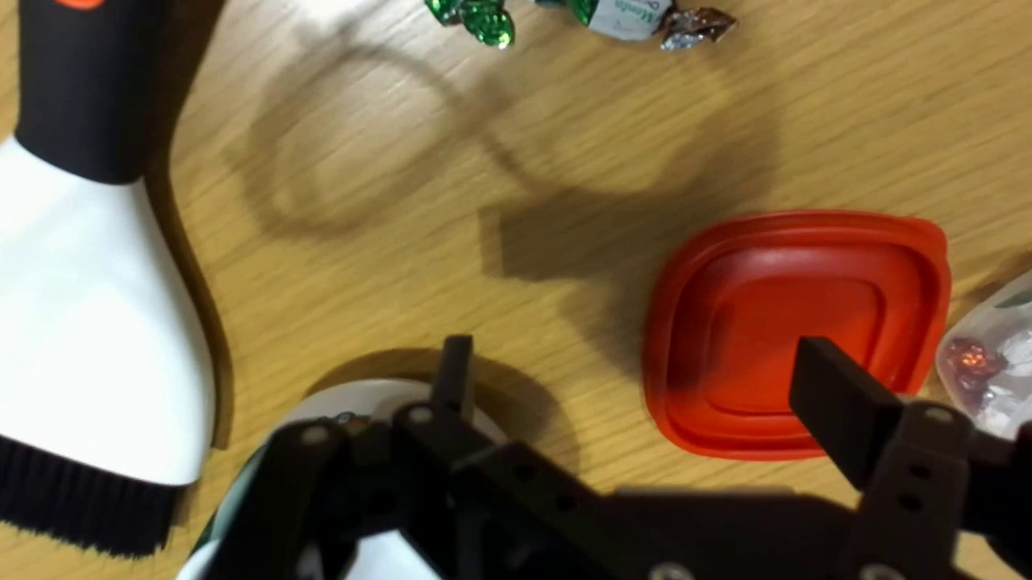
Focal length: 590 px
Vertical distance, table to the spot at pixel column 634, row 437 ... 0 mm
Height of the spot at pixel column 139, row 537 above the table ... 25 mm
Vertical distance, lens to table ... 202 mm
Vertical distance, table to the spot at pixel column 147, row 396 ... 23 mm
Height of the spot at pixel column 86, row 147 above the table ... 24 mm
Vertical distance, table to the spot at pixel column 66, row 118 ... 26 mm
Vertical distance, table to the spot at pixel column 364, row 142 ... 0 mm
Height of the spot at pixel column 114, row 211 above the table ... 18 mm
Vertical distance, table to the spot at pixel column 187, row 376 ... 18 mm
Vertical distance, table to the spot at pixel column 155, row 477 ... 28 mm
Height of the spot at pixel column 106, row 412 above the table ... 26 mm
